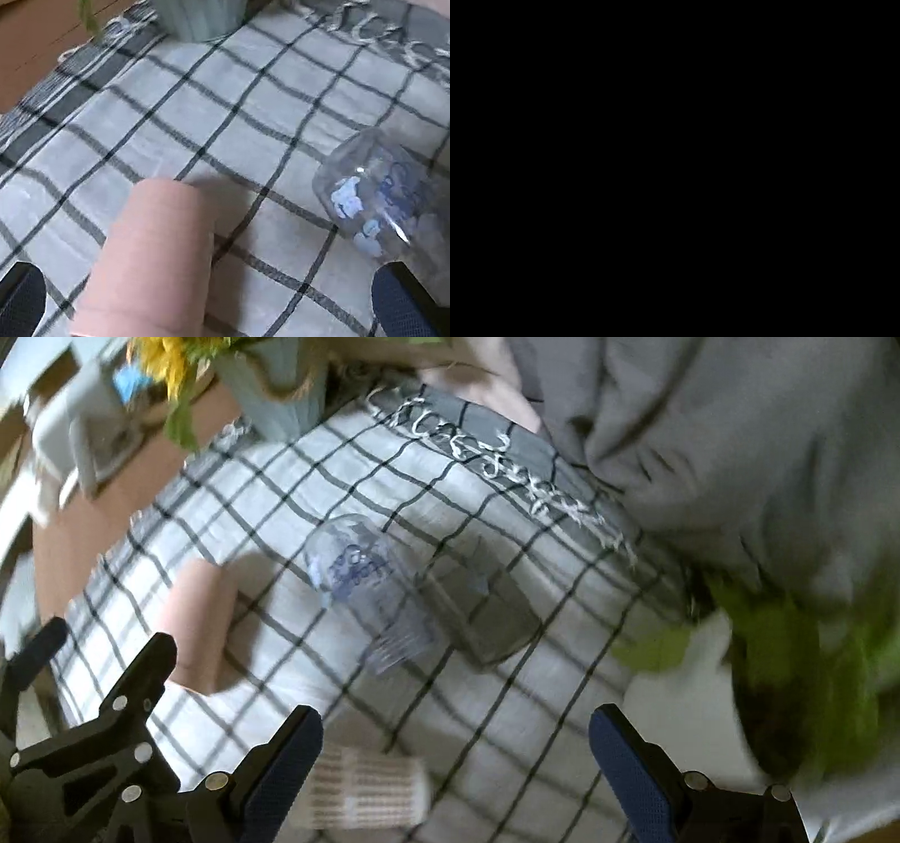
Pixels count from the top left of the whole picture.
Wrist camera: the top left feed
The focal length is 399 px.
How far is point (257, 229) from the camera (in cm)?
28.2
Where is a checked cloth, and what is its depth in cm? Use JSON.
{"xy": [278, 127], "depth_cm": 33.4}
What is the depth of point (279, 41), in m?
0.399
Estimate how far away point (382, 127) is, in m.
0.332
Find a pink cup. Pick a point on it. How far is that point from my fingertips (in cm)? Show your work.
Where the fingertips would meet: at (207, 254), depth ≈ 13.1 cm
Pink cup: at (152, 273), depth ≈ 19.9 cm
Ahead = object depth - fingertip depth = 19.9 - 13.1 = 6.8 cm
Right of the fingertips ≈ -2.9 cm
Down from the fingertips ≈ 2.9 cm
Total distance = sqrt(ahead^2 + right^2 + down^2) = sqrt(6.8^2 + (-2.9)^2 + 2.9^2) = 7.9 cm
